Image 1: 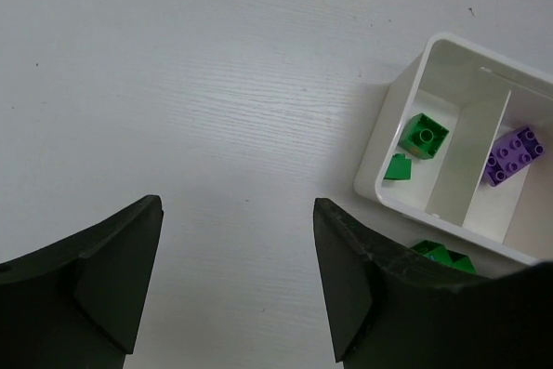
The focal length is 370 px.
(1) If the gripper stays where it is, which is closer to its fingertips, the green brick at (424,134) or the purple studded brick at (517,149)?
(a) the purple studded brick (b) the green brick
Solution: b
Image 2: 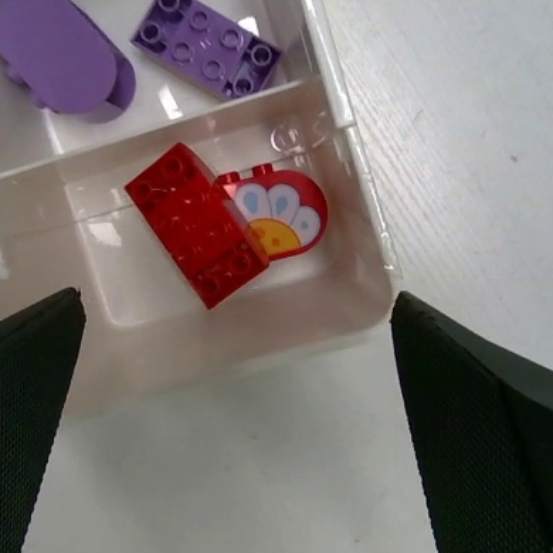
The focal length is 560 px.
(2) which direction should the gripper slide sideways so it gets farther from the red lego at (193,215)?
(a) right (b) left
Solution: a
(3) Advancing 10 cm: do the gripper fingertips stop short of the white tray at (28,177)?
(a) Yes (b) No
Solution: b
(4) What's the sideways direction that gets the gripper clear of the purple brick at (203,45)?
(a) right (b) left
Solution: a
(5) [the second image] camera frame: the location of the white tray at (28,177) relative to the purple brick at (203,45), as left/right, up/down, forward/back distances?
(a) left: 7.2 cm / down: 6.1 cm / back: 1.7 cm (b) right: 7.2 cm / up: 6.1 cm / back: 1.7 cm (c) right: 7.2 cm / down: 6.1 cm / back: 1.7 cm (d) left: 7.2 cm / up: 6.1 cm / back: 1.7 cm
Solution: a
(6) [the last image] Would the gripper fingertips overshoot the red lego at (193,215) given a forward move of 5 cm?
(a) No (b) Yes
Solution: a
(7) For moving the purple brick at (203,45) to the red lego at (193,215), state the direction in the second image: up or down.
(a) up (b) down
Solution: b
